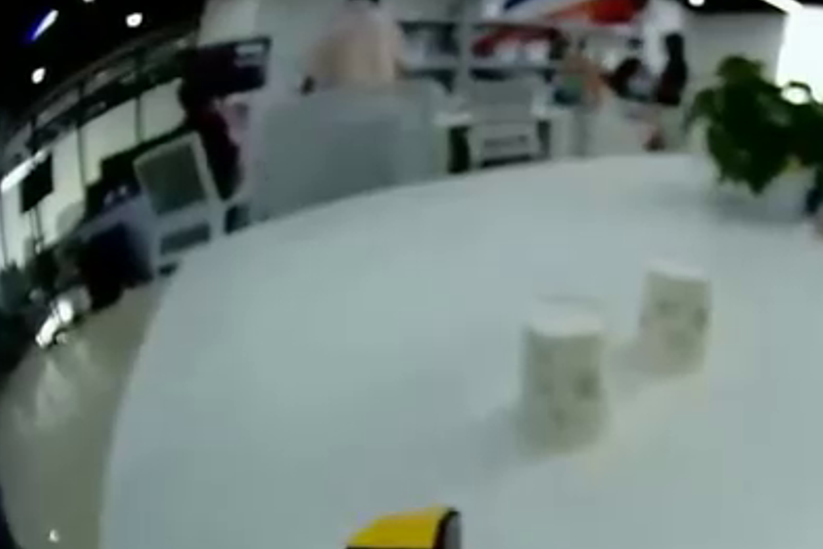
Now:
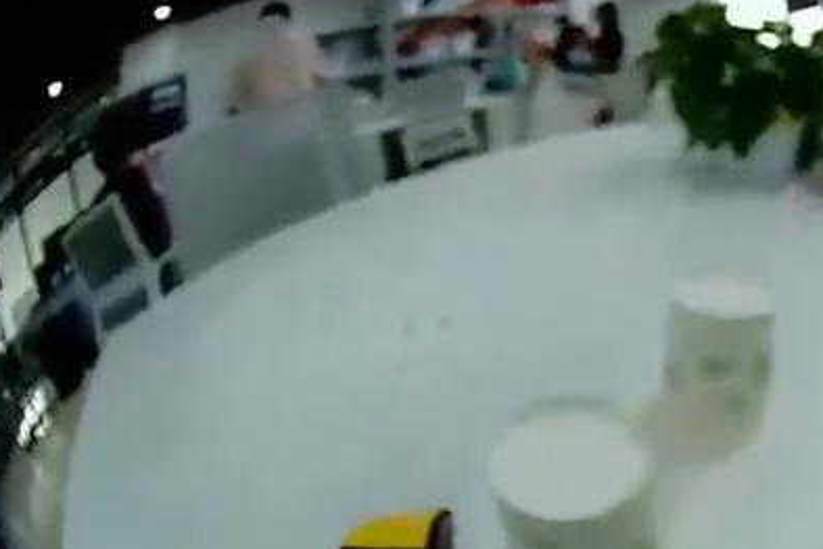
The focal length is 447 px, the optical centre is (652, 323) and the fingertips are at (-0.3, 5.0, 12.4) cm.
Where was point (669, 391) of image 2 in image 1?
[640, 329]
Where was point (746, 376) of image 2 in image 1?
[689, 322]
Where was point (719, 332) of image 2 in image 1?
[672, 288]
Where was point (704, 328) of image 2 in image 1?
[663, 285]
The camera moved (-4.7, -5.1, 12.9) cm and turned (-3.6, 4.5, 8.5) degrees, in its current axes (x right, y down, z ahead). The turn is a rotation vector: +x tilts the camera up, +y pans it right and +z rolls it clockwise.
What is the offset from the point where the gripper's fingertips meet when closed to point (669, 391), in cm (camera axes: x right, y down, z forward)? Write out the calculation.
In image 1: (640, 329)
Lens distortion: small
Without the rotation = (640, 329) rotated by (3.6, -4.5, -8.5) degrees = (604, 305)
Disparity in y = 305 - 391 = -86 px
Pixels from centre = 305 - 323 = -18 px
Depth = (focal length * move down - pixels from centre * move ahead) / disparity = (447 * (-5.1) - (-18) * 12.9) / (-86) = (-2279.7 - (-232.2)) / (-86) = -2047.5 / (-86) = 23.8 cm
Right of the camera = (x - centre x) * depth / focal length = (669 - 652) * 23.8 / 447 = 0.9 cm
Down from the camera = (y - centre y) * depth / focal length = (391 - 323) * 23.8 / 447 = 3.6 cm
Offset = (right, down, depth) - fingertips = (0.9, 3.6, 23.8) - (-0.3, 5.0, 12.4) = (1.2, -1.4, 11.4) cm
Between the fingers? no
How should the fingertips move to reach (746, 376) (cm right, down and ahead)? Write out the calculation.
In image 1: (689, 322)
Lens distortion: small
Without the rotation = (689, 322) rotated by (3.6, -4.5, -8.5) degrees = (651, 291)
Disparity in x = 651 - 746 = -95 px
Pixels from centre = 651 - 652 = -1 px
Depth = (focal length * move right - pixels from centre * move ahead) / disparity = (447 * (-4.7) - (-1) * 12.9) / (-95) = (-2100.9 - (-12.9)) / (-95) = -2088 / (-95) = 22.0 cm
Right of the camera = (x - centre x) * depth / focal length = (746 - 652) * 22.0 / 447 = 4.6 cm
Down from the camera = (y - centre y) * depth / focal length = (376 - 323) * 22.0 / 447 = 2.6 cm
Offset = (right, down, depth) - fingertips = (4.6, 2.6, 22.0) - (-0.3, 5.0, 12.4) = (4.9, -2.4, 9.6) cm
Between the fingers? no
